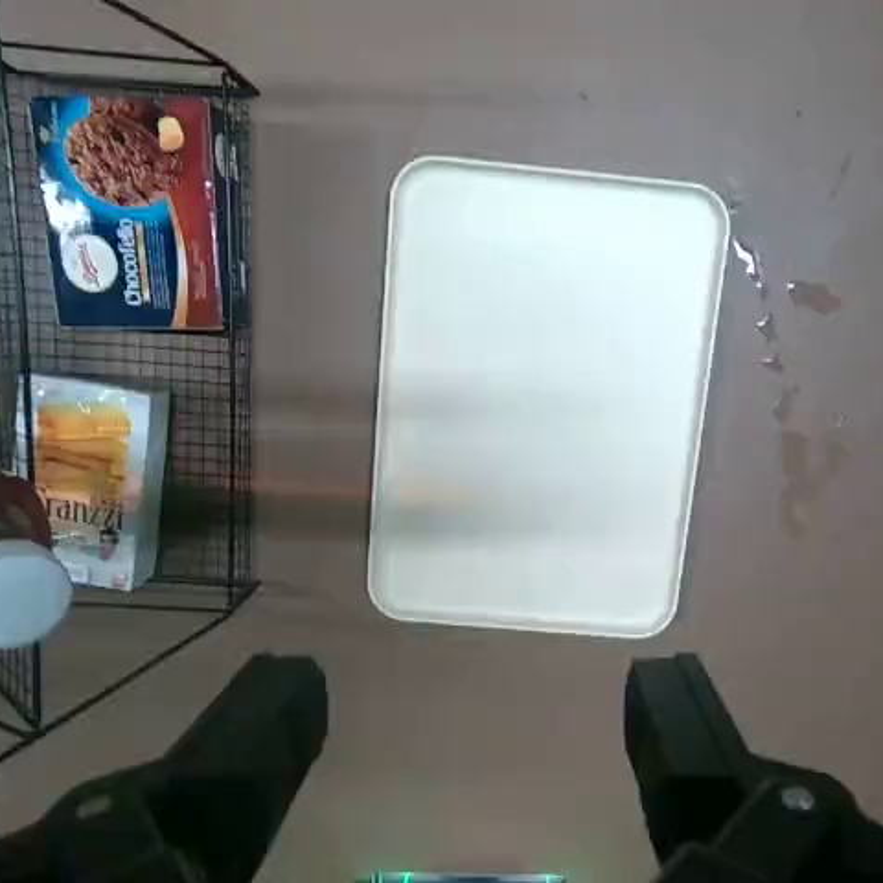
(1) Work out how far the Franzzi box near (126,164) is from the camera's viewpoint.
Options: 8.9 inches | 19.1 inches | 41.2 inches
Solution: 19.1 inches
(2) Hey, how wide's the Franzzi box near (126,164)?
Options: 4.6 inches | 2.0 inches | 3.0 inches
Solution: 4.6 inches
